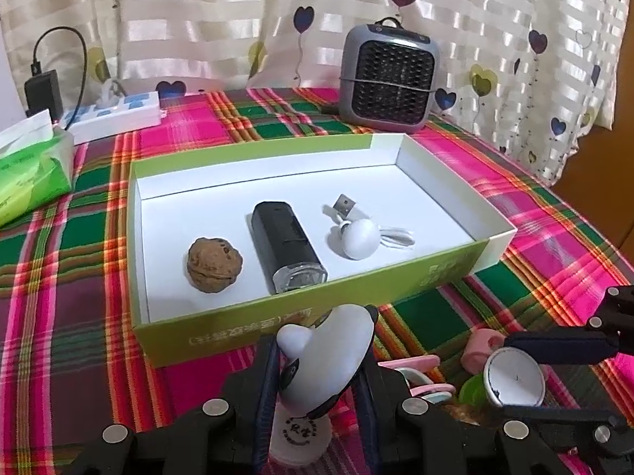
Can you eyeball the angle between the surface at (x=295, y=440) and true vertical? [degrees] 86 deg.
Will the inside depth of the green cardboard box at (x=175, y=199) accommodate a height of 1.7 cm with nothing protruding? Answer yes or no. Yes.
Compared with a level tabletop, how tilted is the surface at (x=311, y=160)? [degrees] 86 deg.
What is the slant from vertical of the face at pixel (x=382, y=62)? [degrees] 2 deg.
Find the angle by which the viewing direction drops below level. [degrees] 40 deg.
